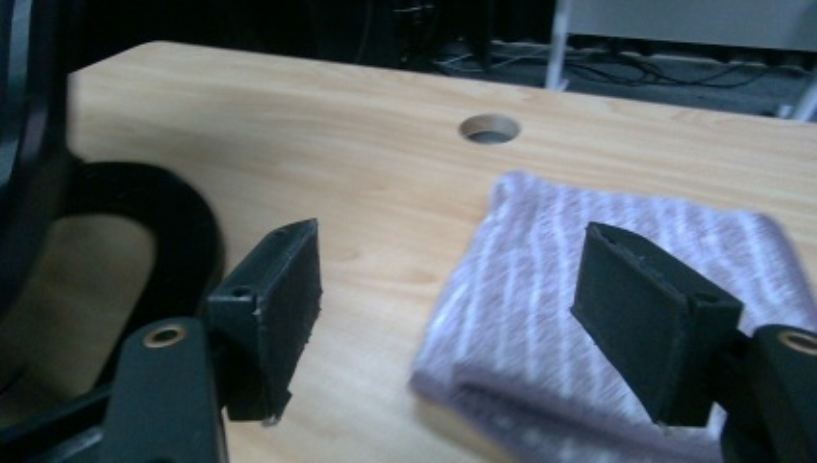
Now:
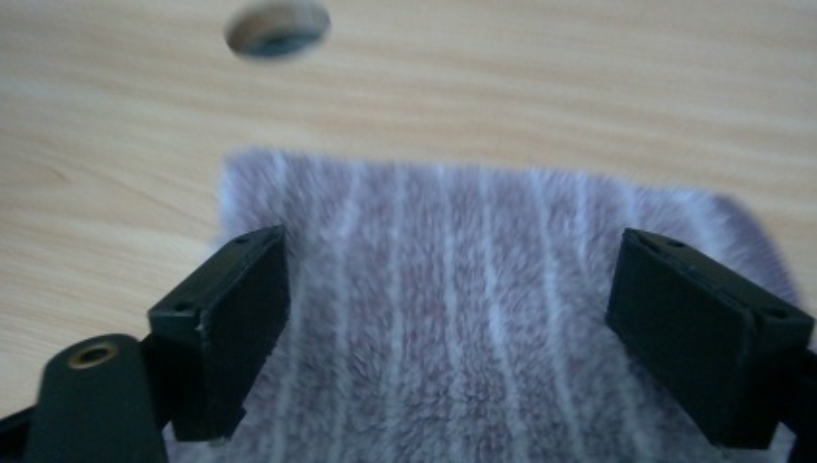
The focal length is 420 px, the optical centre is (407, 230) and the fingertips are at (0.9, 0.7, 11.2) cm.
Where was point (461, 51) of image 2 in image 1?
[603, 148]
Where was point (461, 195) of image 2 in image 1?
[614, 204]
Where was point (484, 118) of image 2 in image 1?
[620, 182]
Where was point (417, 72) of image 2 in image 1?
[576, 156]
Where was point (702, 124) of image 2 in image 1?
[760, 196]
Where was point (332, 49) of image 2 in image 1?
[523, 141]
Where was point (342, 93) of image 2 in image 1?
[532, 163]
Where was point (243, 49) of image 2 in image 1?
[469, 138]
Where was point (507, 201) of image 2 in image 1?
[639, 206]
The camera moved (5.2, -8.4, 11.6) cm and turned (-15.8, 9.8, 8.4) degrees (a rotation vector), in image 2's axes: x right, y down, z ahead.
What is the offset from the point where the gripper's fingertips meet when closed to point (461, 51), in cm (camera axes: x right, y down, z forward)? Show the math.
In image 1: (603, 148)
Lens distortion: small
Corrected for the turn = (603, 148) rotated by (15.8, -9.8, -8.4) degrees = (514, 2)
Shift in x = 514 - 461 = 53 px
Pixels from centre = 514 - 407 = 107 px
Depth = (focal length · move right - pixels from centre · move ahead) / shift = (420 · 5.2 - 107 · 11.6) / 53 = (2184 - 1241.2) / 53 = 942.8 / 53 = 17.8 cm
Right of the camera = (x - centre x) · depth / focal length = (461 - 407) · 17.8 / 420 = 2.3 cm
Down from the camera = (y - centre y) · depth / focal length = (51 - 230) · 17.8 / 420 = -7.6 cm
Offset = (right, down, depth) - fingertips = (2.3, -7.6, 17.8) - (0.9, 0.7, 11.2) = (1.4, -8.3, 6.6) cm
Would closing now pinch that exact spot? no
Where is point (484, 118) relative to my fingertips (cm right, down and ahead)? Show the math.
In image 1: (620, 182)
Lens distortion: small
Corrected for the turn = (620, 182) rotated by (15.8, -9.8, -8.4) degrees = (531, 39)
Shift in y = 39 - 118 = -79 px
Pixels from centre = 39 - 230 = -191 px
Depth = (focal length · move down - pixels from centre · move ahead) / shift = (420 · (-8.4) - (-191) · 11.6) / (-79) = (-3528 - (-2215.6)) / (-79) = -1312.4 / (-79) = 16.6 cm
Right of the camera = (x - centre x) · depth / focal length = (484 - 407) · 16.6 / 420 = 3.0 cm
Down from the camera = (y - centre y) · depth / focal length = (118 - 230) · 16.6 / 420 = -4.4 cm
Offset = (right, down, depth) - fingertips = (3.0, -4.4, 16.6) - (0.9, 0.7, 11.2) = (2.1, -5.1, 5.4) cm
Would closing now pinch that exact spot? no
